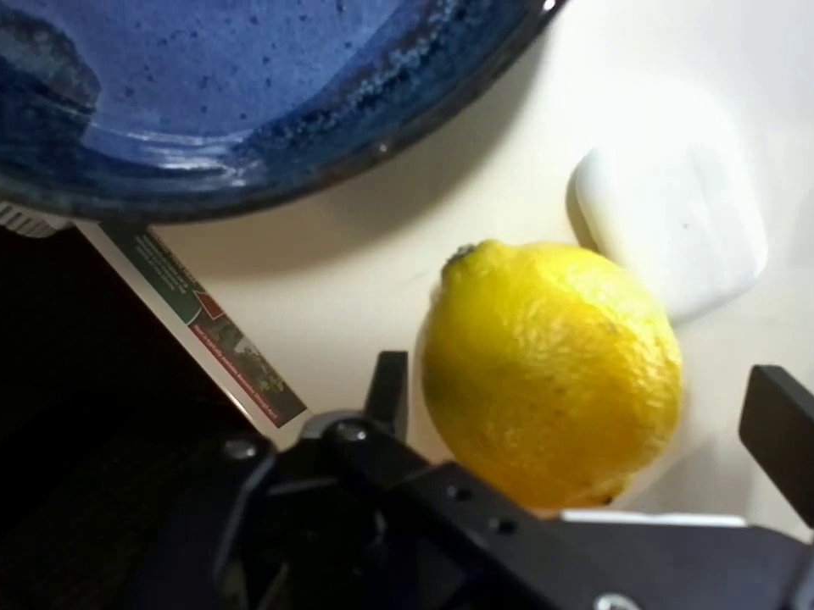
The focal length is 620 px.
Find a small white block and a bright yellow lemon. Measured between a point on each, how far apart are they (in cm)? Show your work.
Small white block: pixel (682, 234), depth ≈ 17.6 cm
Bright yellow lemon: pixel (550, 373), depth ≈ 14.3 cm
Gap across the image ≈ 5.5 cm
Depth gap = 17.6 - 14.3 = 3.3 cm
Distance = √(gap across the image² + depth gap²) = √(5.5² + 3.3²) = 6.4 cm
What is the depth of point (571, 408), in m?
0.14
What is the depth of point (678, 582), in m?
0.08
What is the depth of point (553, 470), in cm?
14.9
